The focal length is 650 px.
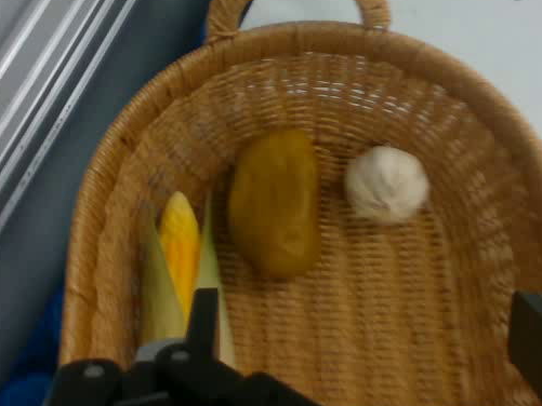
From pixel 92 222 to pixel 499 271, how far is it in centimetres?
23.0

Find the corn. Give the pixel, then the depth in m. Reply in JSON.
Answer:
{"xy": [181, 257], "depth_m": 0.375}

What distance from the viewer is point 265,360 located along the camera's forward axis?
15.34 inches

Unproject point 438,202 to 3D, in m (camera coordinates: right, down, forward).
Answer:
(0.104, 0.000, 0.412)

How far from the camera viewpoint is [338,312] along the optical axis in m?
0.399

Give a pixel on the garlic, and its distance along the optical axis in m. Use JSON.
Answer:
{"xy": [386, 184], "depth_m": 0.378}

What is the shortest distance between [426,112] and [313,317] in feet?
0.469

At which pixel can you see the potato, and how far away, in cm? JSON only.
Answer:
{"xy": [275, 202], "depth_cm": 37.2}

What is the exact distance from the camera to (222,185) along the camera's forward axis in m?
0.426

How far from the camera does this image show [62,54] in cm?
54.2

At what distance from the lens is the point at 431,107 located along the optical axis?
1.307 feet

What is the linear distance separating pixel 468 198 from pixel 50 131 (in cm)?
35.1

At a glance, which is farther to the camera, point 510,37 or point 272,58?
point 510,37

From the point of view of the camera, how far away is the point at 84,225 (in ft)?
1.157

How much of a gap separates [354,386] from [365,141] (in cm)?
15.3

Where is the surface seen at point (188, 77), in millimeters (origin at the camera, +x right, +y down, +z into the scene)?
(-49, -75, 388)

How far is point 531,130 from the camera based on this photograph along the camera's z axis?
355 millimetres

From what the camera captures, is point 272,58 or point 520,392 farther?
point 272,58

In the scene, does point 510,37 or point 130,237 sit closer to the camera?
point 130,237

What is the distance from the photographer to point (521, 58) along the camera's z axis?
1.553 ft
